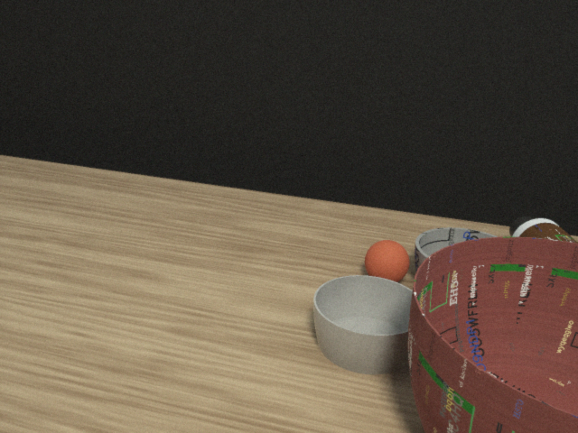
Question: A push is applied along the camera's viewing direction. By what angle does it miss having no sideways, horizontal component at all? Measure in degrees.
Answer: 67 degrees

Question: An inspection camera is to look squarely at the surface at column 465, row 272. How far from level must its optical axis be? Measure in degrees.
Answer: 3 degrees

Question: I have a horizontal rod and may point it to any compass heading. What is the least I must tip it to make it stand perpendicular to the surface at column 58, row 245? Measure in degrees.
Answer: 90 degrees

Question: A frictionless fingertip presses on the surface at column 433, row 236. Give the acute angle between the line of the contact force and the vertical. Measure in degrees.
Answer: 86 degrees

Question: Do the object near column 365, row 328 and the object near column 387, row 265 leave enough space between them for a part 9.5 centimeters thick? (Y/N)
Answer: N

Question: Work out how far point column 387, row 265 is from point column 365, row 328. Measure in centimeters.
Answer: 7.6 centimeters

